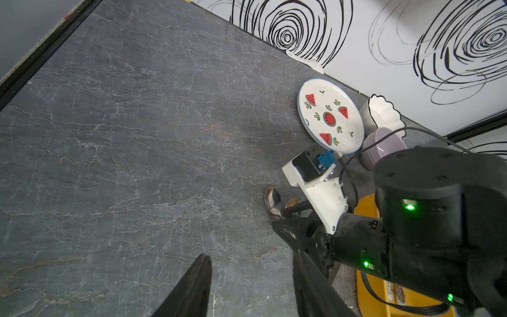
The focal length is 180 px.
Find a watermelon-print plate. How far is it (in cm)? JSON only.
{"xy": [328, 111], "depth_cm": 46.2}
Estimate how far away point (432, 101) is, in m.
0.596
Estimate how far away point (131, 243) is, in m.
0.234
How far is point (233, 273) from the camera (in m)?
0.265
